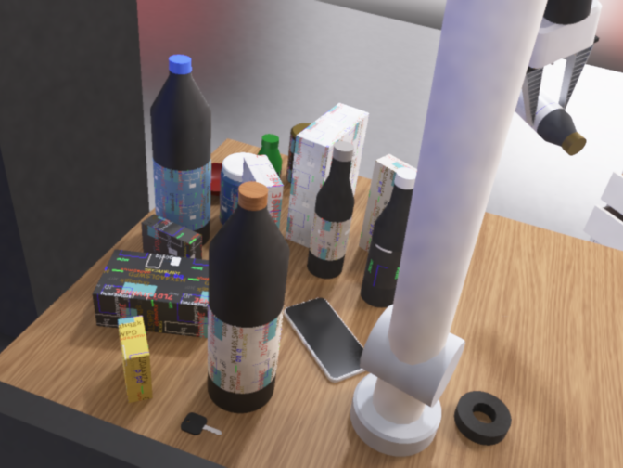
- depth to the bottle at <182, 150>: 90.8 centimeters
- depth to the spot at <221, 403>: 77.9 centimeters
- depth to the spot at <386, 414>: 74.9 centimeters
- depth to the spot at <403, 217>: 87.2 centimeters
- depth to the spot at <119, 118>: 203.5 centimeters
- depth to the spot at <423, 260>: 56.5 centimeters
